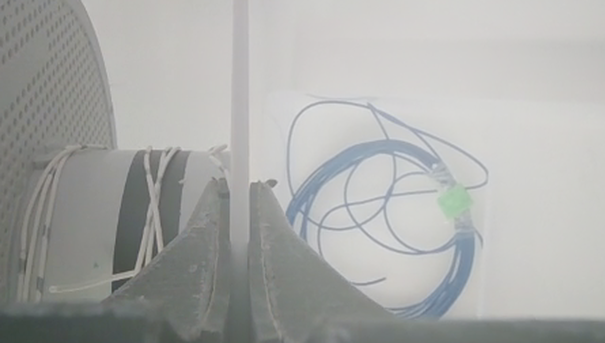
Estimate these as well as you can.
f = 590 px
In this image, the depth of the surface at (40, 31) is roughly 162 millimetres.
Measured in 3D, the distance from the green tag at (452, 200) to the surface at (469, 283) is 55 millimetres.
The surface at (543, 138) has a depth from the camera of 387 millimetres.
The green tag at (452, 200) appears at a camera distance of 386 millimetres.
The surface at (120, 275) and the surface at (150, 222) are 16 millimetres apart.
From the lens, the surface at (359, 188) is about 417 millimetres away.
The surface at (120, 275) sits 151 millimetres from the camera.
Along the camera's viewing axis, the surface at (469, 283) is 392 millimetres out.
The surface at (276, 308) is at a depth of 75 millimetres.
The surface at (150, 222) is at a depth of 156 millimetres.
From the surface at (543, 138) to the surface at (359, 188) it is 122 millimetres.
